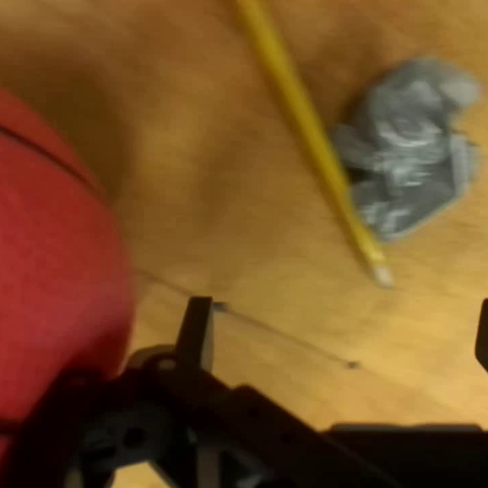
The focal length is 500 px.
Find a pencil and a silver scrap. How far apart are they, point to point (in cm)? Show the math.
Pencil: pixel (266, 39), depth ≈ 14.9 cm
Silver scrap: pixel (410, 160), depth ≈ 15.9 cm
Offset across the image ≈ 5.8 cm
Depth offset = 15.9 − 14.9 = 1.0 cm
Straight-line distance = √(offset across the image² + depth offset²) = √(5.8² + 1.0²) = 5.9 cm
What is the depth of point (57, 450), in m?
0.09
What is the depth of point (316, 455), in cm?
7.6
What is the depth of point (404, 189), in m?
0.16
